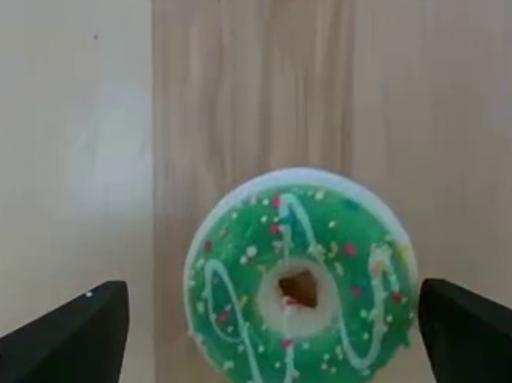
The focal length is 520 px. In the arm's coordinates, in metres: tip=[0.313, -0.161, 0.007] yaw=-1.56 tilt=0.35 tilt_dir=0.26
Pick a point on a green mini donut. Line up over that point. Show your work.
Green mini donut: pixel (299, 264)
Spot straight below the gripper: (278, 306)
Error right in the image ≈ 0.005 m
Error up in the image ≈ 0.009 m
Image right, in the arm's axes = (cos(yaw), sin(yaw)) = (cos(-1.56), sin(-1.56)) = (0.011, -1.000)
Image up, in the arm's axes = (-sin(yaw), cos(yaw)) = (1.000, 0.011)
Move = error right × image right + error up × image up = 0.005 × (0.011, -1.000) + 0.009 × (1.000, 0.011) = (0.009, -0.005) m
Goal = tip + move = (0.313, -0.161) + (0.009, -0.005) = (0.322, -0.166) m
Length of the move = √(0.009² + (-0.005)²) = 0.010 m
Already lined up (within 0.02 m)? 0.010 < 0.02, so yes
